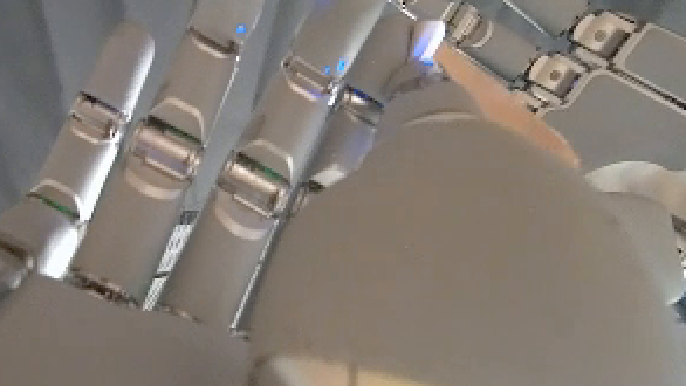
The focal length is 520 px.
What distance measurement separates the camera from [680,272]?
0.238m

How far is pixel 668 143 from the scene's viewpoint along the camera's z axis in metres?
0.253

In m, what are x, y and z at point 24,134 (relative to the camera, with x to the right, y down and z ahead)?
(-0.406, -0.070, 0.593)

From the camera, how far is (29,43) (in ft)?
1.677

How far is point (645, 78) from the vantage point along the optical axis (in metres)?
0.253

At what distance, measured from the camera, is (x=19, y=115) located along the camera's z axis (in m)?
0.571

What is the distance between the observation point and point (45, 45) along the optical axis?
1.709ft

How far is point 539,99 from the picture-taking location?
27.2cm

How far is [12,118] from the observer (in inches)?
22.42

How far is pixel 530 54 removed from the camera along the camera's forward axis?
10.71 inches
